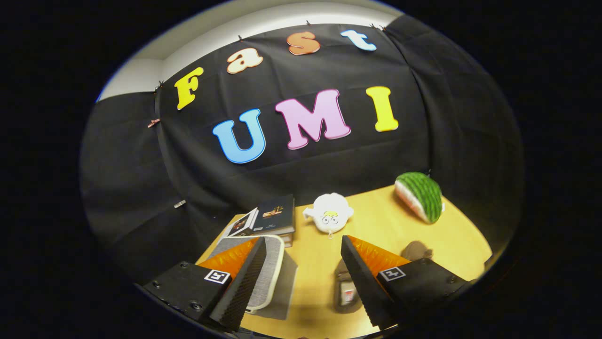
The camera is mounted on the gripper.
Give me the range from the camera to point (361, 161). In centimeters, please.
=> 88.2cm
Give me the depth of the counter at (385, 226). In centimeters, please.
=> 50.6cm
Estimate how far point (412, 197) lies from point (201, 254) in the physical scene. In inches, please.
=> 55.7in
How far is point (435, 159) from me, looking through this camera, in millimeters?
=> 800mm
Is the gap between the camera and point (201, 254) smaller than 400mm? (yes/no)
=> no
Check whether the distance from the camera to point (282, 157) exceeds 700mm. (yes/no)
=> yes
